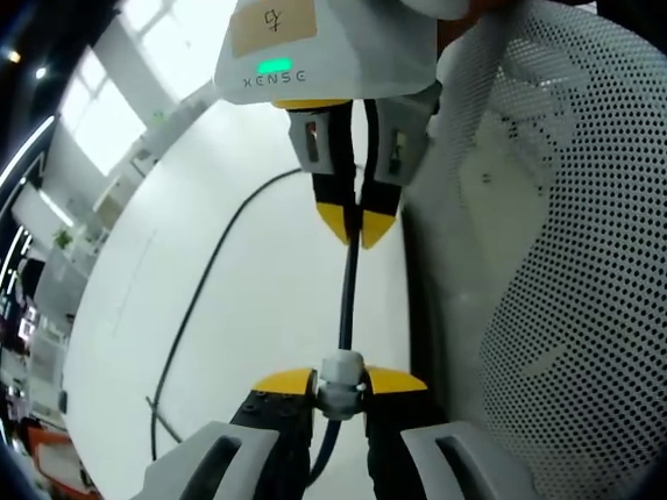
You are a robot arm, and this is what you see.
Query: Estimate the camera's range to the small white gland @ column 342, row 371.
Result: The small white gland @ column 342, row 371 appears at a camera distance of 4in.
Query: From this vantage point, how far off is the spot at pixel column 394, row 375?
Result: In this image, the depth of the spot at pixel column 394, row 375 is roughly 4in.
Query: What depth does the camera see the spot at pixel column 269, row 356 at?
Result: The spot at pixel column 269, row 356 is at a depth of 9in.
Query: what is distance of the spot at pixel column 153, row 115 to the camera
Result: From the lens, the spot at pixel column 153, row 115 is about 77in away.
